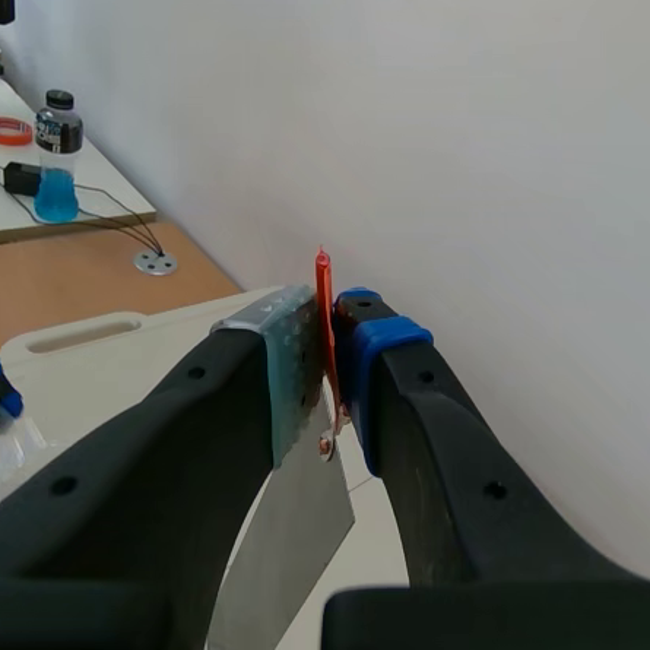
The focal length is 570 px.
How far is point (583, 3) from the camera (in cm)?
55.6
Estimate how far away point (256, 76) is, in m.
0.885
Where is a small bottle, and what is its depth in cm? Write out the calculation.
Pixel: (59, 124)
Endpoints: (59, 91), (59, 221)
Apparent size = 221 - 91 = 130 px
True size: about 22.6 cm
Distance = focal length * true size / apparent size = 570 * 22.6 / 130 = 99.1 cm
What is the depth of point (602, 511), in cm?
67.5
